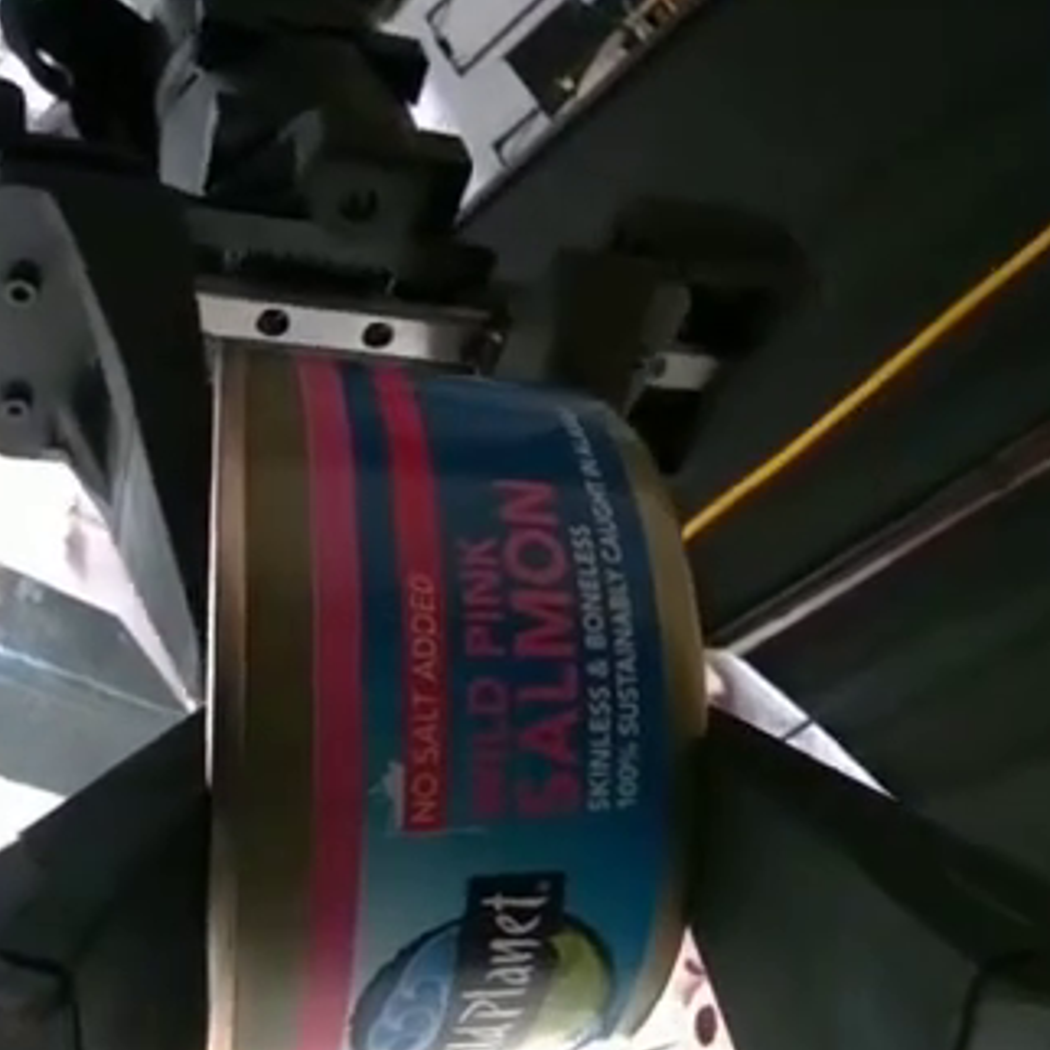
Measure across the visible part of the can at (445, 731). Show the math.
Physical span ≈ 4.3 cm
Endpoints: (212, 728), (698, 736)
Apparent span = sqrt((698 - 212)^2 + (736 - 728)^2) = 486 px
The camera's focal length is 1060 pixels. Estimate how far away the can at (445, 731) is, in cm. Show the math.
Depth = focal length * physical span / apparent span = 1060 * 4.3 / 486 = 9.4 cm
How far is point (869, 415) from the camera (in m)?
1.720
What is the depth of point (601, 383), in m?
0.172
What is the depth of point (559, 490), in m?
0.100
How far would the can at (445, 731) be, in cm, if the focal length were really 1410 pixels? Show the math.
Depth = focal length * physical span / apparent span = 1410 * 4.3 / 486 = 12.5 cm
